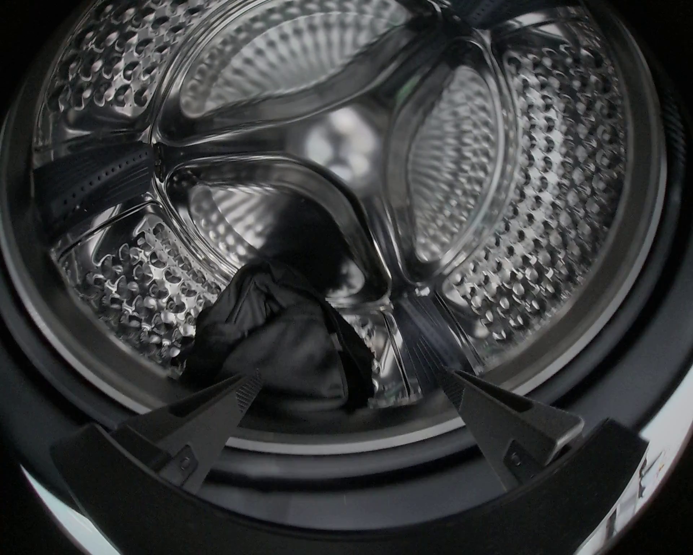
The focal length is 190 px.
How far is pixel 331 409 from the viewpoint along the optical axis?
123mm

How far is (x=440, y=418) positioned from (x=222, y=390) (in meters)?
0.130

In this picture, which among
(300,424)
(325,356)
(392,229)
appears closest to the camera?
(300,424)

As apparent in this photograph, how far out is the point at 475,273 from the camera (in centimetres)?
23.9

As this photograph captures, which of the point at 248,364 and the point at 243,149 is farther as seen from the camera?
the point at 243,149

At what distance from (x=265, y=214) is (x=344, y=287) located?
15.7 cm

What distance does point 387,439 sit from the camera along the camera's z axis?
9.2cm

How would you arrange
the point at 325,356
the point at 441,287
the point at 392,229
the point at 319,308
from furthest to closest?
the point at 441,287 → the point at 392,229 → the point at 319,308 → the point at 325,356

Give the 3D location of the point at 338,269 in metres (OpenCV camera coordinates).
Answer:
(-0.013, -0.012, 0.272)

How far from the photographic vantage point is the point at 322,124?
151mm

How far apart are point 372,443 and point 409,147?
0.260 metres

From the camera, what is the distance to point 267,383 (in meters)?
0.118

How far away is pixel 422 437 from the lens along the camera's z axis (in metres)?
0.091

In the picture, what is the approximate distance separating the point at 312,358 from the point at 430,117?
270 millimetres

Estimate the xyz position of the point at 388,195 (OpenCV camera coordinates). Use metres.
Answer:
(0.048, -0.095, 0.204)

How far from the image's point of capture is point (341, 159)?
175 mm

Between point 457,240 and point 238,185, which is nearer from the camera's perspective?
point 238,185

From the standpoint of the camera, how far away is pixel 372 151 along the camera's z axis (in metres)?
0.170

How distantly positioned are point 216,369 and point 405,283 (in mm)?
274

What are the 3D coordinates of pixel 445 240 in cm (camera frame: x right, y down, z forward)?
(15.2, -5.7, 26.6)

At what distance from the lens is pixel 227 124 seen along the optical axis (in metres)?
0.142

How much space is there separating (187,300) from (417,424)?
9.96 inches

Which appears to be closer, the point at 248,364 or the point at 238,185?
the point at 248,364
